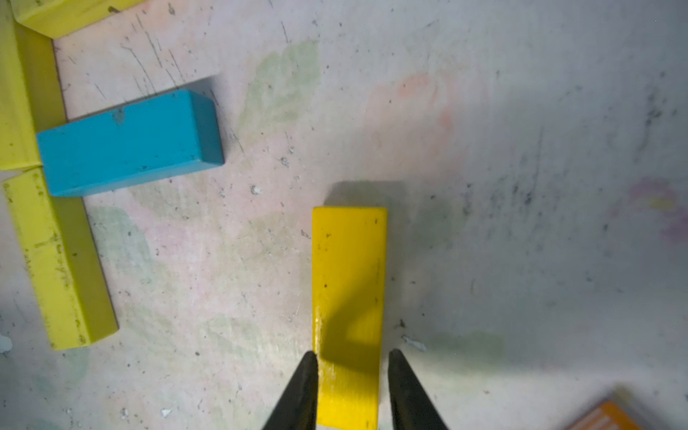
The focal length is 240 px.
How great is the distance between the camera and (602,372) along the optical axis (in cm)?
9.8

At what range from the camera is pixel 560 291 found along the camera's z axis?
0.098m

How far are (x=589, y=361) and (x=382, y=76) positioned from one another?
0.139m

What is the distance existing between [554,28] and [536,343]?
0.116 m

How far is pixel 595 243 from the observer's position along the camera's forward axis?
9.4 cm

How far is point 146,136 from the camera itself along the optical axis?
0.361ft

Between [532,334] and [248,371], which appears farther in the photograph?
[248,371]

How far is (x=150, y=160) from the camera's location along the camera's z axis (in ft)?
0.363

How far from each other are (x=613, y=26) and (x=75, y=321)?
271 mm

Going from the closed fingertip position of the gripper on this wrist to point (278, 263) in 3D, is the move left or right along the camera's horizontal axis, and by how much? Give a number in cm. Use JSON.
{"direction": "left", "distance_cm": 3.4}

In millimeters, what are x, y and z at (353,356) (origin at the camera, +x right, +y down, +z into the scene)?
(2, 49, 96)

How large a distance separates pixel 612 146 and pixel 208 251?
7.13 inches

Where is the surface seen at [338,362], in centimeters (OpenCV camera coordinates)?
(-0.4, 5.2, 9.7)

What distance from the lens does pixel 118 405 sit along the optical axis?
151 mm

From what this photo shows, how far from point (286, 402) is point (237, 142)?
104 mm

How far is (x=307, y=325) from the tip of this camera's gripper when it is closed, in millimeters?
33

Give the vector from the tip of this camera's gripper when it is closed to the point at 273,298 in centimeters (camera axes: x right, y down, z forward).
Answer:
(-3.8, -1.5, 2.8)

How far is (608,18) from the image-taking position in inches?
3.43

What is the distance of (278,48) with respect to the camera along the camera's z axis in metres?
0.110

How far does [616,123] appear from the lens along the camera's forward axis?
8.9 centimetres

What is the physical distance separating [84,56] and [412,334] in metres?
0.215

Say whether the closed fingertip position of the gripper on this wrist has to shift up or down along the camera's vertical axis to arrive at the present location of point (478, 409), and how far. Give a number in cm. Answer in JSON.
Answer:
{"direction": "down", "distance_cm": 2.8}

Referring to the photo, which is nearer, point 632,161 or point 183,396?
point 632,161

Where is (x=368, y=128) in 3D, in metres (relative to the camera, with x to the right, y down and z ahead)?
(0.010, -0.039, 0.106)

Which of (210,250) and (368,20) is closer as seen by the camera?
(368,20)
